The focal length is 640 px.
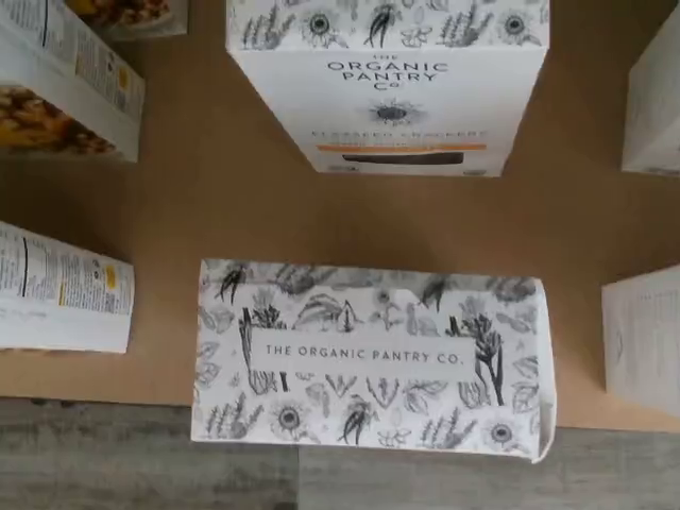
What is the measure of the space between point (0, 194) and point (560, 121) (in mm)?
377

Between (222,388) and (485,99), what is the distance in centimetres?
16.5

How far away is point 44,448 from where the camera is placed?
1.614 ft

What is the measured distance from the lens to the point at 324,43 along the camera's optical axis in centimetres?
23.9

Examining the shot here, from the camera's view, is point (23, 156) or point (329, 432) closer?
point (329, 432)

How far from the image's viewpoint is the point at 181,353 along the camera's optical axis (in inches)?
16.32

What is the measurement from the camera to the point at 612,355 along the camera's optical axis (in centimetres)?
36.8

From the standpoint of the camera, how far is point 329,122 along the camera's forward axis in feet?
1.033

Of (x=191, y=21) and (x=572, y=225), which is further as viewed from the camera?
(x=191, y=21)

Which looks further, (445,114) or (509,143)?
(509,143)

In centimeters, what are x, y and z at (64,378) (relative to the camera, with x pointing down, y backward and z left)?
(7.3, -42.2, 18.6)

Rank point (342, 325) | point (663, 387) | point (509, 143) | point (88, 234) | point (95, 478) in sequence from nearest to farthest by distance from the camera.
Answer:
1. point (342, 325)
2. point (663, 387)
3. point (509, 143)
4. point (88, 234)
5. point (95, 478)

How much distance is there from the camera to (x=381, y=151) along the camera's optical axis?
356 mm

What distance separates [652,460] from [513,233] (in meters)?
0.188

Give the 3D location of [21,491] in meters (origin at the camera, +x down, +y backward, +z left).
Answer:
(0.170, -0.489, 0.249)

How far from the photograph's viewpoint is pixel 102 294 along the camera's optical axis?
37.7cm

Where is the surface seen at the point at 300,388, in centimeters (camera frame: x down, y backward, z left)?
(4.1, -21.8, 1.7)

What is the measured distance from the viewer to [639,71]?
0.380m

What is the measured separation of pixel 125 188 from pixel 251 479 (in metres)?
0.225

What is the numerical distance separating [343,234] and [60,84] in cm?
18.2

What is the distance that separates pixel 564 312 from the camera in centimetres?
39.2

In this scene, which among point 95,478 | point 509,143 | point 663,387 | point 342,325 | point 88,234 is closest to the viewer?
point 342,325

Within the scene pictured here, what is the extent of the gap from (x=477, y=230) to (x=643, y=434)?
0.187 metres
